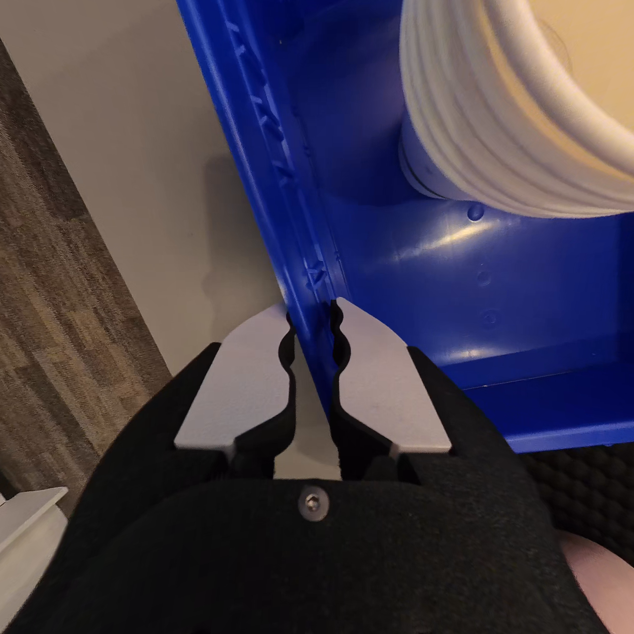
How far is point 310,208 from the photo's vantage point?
5.99 inches

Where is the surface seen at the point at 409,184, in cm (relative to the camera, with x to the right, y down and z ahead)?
(5.9, -8.4, 16.9)

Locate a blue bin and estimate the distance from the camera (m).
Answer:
(429,291), 0.189 m

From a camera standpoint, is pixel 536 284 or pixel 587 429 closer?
pixel 587 429

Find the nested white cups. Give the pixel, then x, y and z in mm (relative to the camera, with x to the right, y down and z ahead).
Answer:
[497, 130], at (38, -39, 55)

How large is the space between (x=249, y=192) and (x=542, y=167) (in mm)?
83

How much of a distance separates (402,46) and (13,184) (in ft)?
5.01

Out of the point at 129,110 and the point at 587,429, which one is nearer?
the point at 587,429

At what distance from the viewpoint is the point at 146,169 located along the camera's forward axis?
19.1 centimetres

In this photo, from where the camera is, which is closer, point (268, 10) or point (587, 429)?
point (268, 10)

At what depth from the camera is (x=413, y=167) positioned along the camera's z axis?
14.6cm

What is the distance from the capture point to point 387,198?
0.568ft

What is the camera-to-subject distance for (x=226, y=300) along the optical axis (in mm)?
216

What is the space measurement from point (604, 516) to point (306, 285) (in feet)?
0.98

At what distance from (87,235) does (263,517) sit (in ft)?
4.38

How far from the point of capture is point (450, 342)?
19.8 centimetres

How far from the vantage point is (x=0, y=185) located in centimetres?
99.5

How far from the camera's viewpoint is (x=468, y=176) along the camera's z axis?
0.07 metres

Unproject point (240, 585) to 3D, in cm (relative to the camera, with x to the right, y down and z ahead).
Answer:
(-1.1, 4.0, 4.0)
